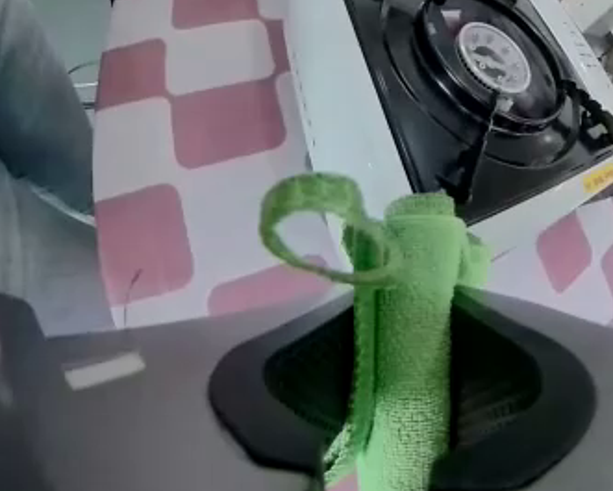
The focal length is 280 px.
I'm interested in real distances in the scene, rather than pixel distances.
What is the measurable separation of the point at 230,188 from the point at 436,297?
0.543ft

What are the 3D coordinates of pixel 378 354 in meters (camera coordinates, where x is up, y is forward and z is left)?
(-0.034, 0.086, -0.020)

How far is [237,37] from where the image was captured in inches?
8.38

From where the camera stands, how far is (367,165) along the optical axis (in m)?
0.128

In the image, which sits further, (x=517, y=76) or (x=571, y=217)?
(x=571, y=217)

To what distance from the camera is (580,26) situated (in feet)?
3.585

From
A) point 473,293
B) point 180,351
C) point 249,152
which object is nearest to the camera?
point 473,293

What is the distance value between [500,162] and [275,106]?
0.567ft

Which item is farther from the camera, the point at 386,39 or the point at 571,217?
the point at 571,217

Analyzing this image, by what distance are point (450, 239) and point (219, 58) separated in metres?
0.239

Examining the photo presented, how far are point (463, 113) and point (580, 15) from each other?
2966 millimetres

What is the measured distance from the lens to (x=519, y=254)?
208mm

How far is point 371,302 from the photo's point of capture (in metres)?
0.083

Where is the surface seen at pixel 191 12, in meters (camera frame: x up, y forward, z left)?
(0.203, 0.213, 0.129)

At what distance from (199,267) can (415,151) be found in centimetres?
15.6

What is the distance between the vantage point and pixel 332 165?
0.451ft

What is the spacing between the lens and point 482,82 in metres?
0.135

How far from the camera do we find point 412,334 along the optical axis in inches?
3.10

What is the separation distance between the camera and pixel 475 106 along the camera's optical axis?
0.410 ft

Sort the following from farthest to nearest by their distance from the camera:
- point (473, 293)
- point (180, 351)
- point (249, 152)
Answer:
point (249, 152) → point (180, 351) → point (473, 293)

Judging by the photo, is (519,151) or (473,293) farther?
(519,151)

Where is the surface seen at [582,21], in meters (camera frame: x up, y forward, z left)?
(1.818, 1.045, -2.278)

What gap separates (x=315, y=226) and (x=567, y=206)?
174 mm
